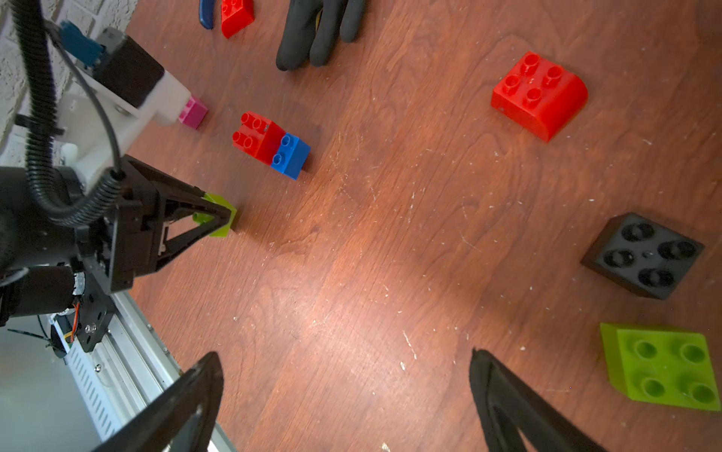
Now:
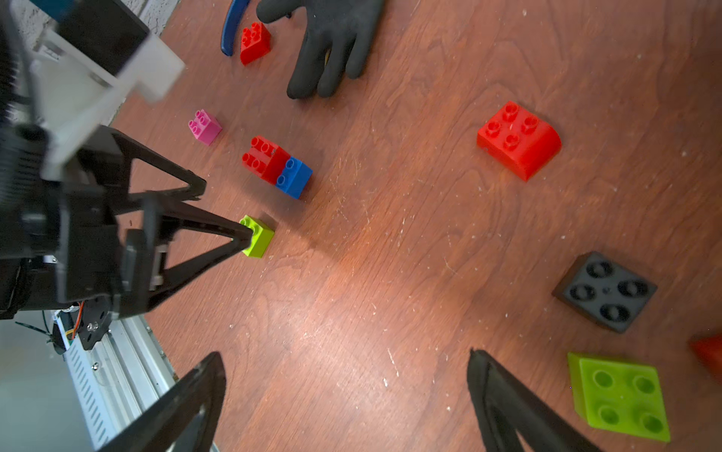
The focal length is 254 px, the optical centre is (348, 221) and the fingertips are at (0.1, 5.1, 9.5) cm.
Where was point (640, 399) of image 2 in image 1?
[688, 369]
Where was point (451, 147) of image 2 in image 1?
[462, 111]
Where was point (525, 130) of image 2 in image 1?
[548, 82]
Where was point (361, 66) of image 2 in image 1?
[356, 27]
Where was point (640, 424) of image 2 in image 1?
[689, 395]
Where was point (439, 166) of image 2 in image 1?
[449, 133]
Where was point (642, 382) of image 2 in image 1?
[690, 351]
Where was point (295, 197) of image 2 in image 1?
[293, 178]
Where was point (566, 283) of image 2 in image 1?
[597, 249]
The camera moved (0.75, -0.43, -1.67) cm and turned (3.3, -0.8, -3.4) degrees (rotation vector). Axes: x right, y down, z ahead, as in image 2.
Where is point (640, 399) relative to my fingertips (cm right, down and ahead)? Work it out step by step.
Match in image 1: (688, 369)
Lens distortion: small
Without the rotation = (688, 369) rotated by (-3.3, 0.8, 3.4) degrees = (701, 414)
Disparity in x = 701 - 640 = 61 px
Pixels from centre = 701 - 348 = 353 px
Depth = (focal length * move right - pixels from centre * move ahead) / disparity = (254 * 0.75 - 353 * (-1.67)) / 61 = (190.5 - (-589.51)) / 61 = 780.01 / 61 = 12.8 cm
Right of the camera ≈ 14.8 cm
Down from the camera ≈ 8.4 cm
From the fingertips = (right, down, depth) - fingertips = (14.8, 8.4, 12.8) - (0.1, 5.1, 9.5) = (14.7, 3.3, 3.3) cm
Between the fingers? no
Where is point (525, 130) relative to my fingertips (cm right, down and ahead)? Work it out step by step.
Match in image 1: (548, 82)
Lens distortion: small
Without the rotation = (548, 82) rotated by (-3.3, 0.8, 3.4) degrees = (555, 111)
Disparity in x = 555 - 525 = 30 px
Pixels from centre = 555 - 348 = 207 px
Depth = (focal length * move right - pixels from centre * move ahead) / disparity = (254 * 0.75 - 207 * (-1.67)) / 30 = (190.5 - (-345.69)) / 30 = 536.19 / 30 = 17.9 cm
Right of the camera ≈ 12.6 cm
Down from the camera ≈ -6.0 cm
From the fingertips = (right, down, depth) - fingertips = (12.6, -6.0, 17.9) - (0.1, 5.1, 9.5) = (12.5, -11.1, 8.4) cm
Between the fingers? no
